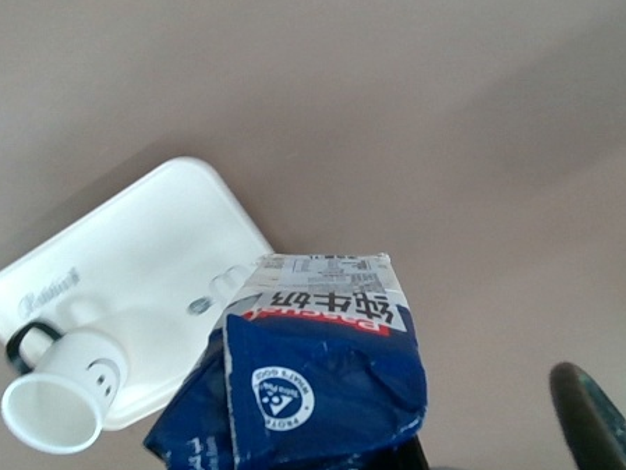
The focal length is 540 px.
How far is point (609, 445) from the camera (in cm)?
14.1
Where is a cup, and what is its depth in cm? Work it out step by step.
Location: (56, 406)
Edges: (50, 453), (71, 330)
Apparent span = sqrt((71 - 50)^2 + (453 - 330)^2) = 125 px
Real span: about 12.1 cm
Depth = focal length * real span / apparent span = 540 * 12.1 / 125 = 52.3 cm
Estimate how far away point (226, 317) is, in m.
0.155
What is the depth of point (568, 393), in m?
0.166
